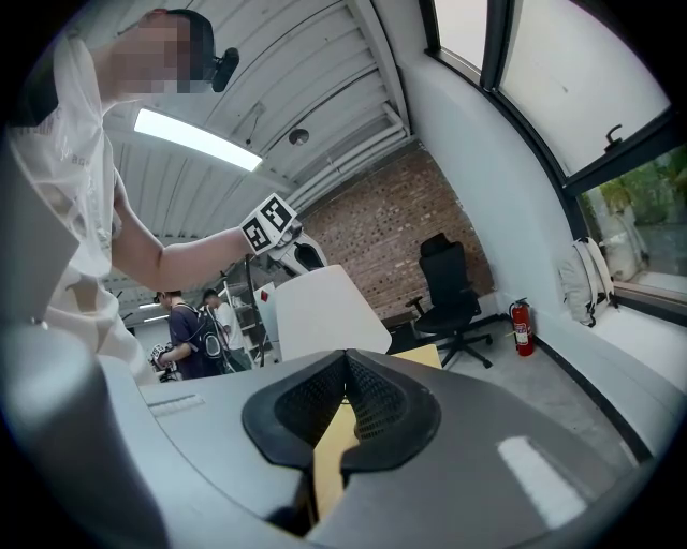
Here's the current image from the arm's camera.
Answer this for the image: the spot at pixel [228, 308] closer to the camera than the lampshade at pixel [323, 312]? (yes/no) no
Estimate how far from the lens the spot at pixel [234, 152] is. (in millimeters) about 1127 millimeters
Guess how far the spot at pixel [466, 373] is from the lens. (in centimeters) about 104.8 centimeters
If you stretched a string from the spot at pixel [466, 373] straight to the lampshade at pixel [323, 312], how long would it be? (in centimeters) about 155.9 centimeters
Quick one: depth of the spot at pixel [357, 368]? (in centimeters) about 9.0 centimeters
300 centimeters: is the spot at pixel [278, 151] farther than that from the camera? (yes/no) no
